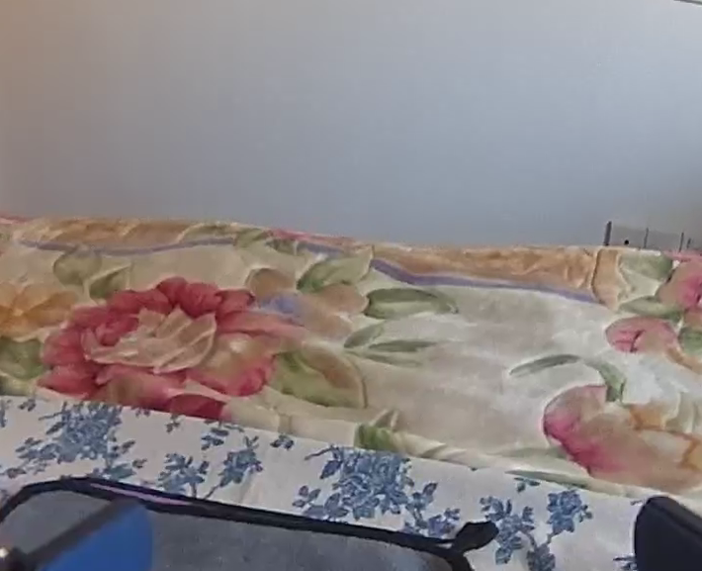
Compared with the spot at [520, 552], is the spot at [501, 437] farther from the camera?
Yes.
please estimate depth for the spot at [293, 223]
1.61 m.
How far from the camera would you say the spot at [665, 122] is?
1.32 m.
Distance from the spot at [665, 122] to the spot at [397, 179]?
0.56 m.
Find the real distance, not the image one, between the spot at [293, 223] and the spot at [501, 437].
1.15 m.
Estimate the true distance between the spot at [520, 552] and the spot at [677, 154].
1.18 m.
